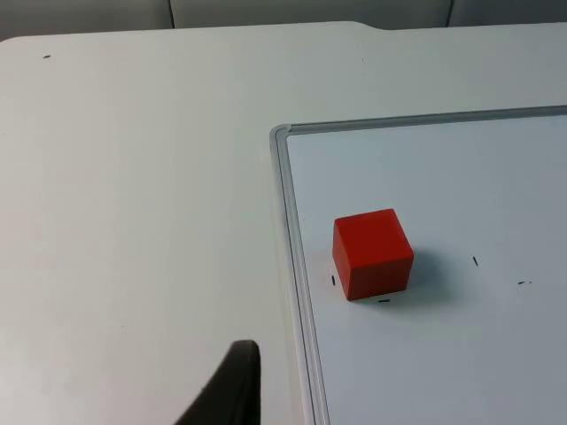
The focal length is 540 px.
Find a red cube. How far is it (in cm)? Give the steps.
Location: (372, 253)
Edge pixels: (364, 213), (381, 294)
Apparent span = sqrt((381 - 364)^2 + (294 - 213)^2) = 83 px
Physical span ≈ 6.6 cm
Distance = focal length * physical span / apparent span = 540 * 6.6 / 83 = 42.9 cm
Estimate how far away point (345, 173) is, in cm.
53.6
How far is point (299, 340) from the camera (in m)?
0.416
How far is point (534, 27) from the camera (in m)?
0.732
